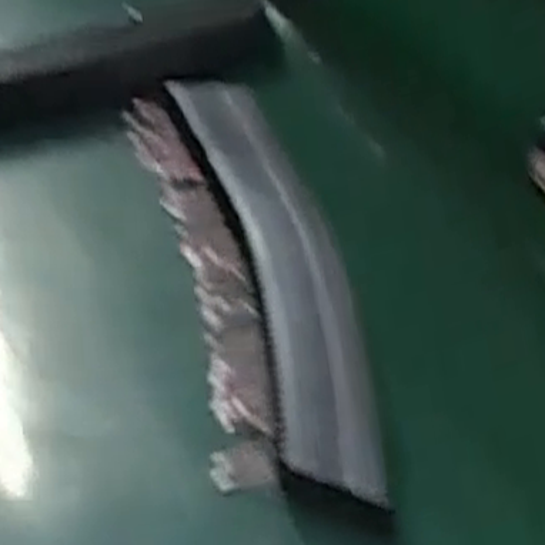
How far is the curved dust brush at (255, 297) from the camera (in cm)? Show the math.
Opposite edges: (208, 82), (305, 481)
True size across the line of sight ≈ 15.7 cm
Size in the image = sqrt((305 - 208)^2 + (481 - 82)^2) = 411 px
Focal length ≈ 1110 px
Distance = focal length * true size / size in the image = 1110 * 15.7 / 411 = 42.4 cm
